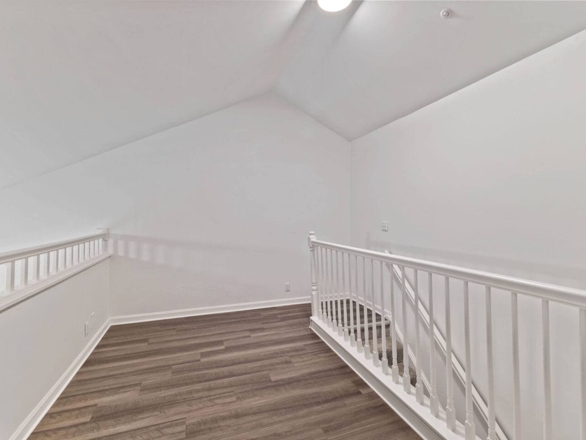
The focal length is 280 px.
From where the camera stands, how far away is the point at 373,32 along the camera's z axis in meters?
2.30

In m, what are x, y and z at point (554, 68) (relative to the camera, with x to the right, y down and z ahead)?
(1.70, -0.99, 1.82)

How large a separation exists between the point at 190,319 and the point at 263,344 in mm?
1177

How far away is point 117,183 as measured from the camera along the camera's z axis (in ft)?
10.7

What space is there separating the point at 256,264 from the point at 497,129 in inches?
116

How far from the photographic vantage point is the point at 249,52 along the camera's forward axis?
8.17 ft

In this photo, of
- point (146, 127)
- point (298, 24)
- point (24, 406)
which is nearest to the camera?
point (24, 406)

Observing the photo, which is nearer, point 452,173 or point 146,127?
point 452,173

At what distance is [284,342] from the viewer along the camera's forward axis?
9.01ft

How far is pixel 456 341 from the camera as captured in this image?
2.53 metres

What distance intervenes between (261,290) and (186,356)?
1406mm

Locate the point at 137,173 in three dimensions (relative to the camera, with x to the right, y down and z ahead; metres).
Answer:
(-1.86, -0.56, 3.33)

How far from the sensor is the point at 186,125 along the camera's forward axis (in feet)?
11.6

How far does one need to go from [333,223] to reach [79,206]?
3.18 metres

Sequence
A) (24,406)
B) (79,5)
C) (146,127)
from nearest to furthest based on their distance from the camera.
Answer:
(79,5) → (24,406) → (146,127)

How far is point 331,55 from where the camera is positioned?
2759 millimetres

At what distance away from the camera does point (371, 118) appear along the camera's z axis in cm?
342

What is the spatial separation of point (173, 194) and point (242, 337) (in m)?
1.90

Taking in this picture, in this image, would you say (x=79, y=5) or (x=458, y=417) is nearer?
(x=79, y=5)

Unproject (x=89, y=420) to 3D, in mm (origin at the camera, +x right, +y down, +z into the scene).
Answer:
(-1263, 1243, 1729)

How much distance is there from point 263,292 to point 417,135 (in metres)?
2.68

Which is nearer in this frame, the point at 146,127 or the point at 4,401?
the point at 4,401

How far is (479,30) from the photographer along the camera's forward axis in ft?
6.32
